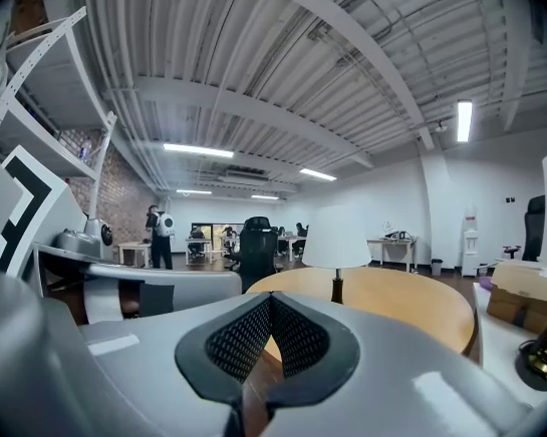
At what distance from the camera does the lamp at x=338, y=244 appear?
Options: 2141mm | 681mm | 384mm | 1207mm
384mm
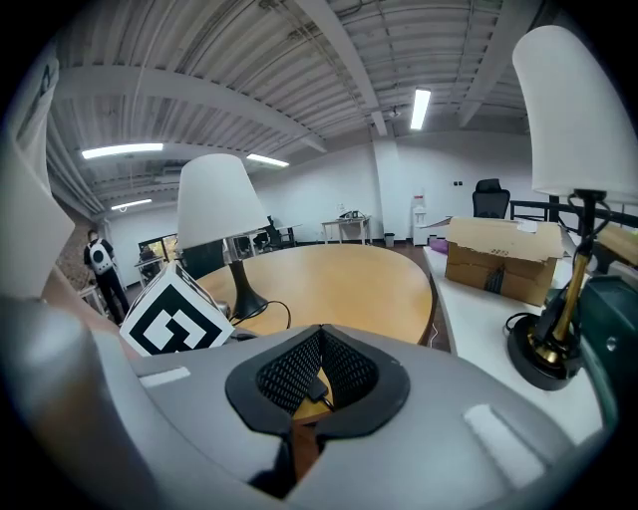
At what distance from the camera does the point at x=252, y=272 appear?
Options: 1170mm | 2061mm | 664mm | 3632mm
664mm
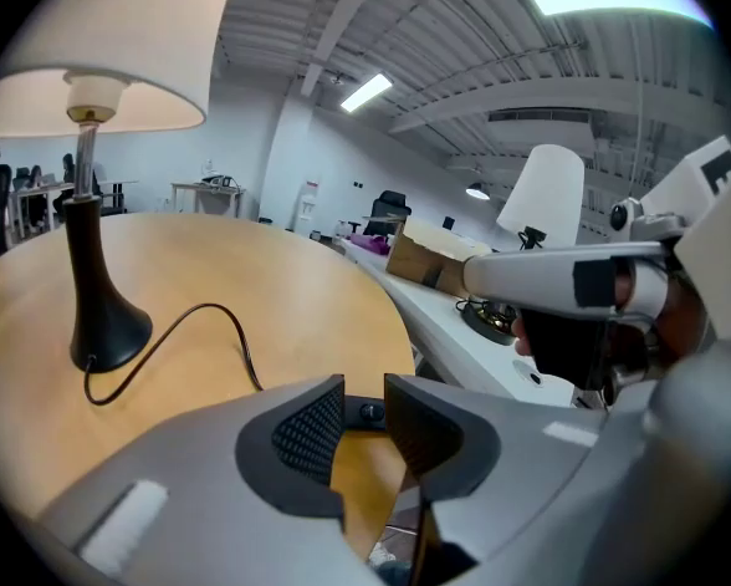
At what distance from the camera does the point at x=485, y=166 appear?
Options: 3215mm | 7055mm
3215mm
